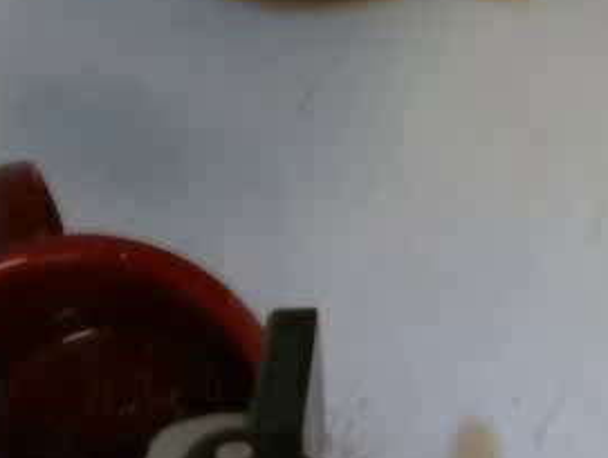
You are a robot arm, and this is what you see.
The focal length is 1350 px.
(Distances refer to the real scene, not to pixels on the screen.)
The vector from the spot at pixel [478, 385] to the spot at pixel [196, 167] has a length of 0.10 metres.
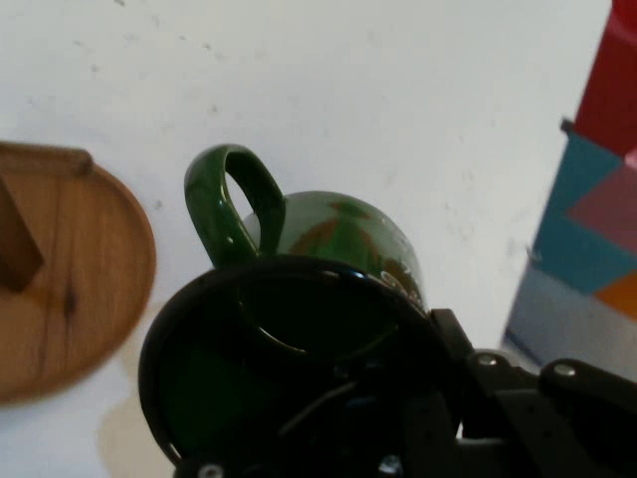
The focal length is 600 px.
The vector from the spot at pixel [464, 120] to the spot at pixel [316, 52] has a length of 0.12 metres.
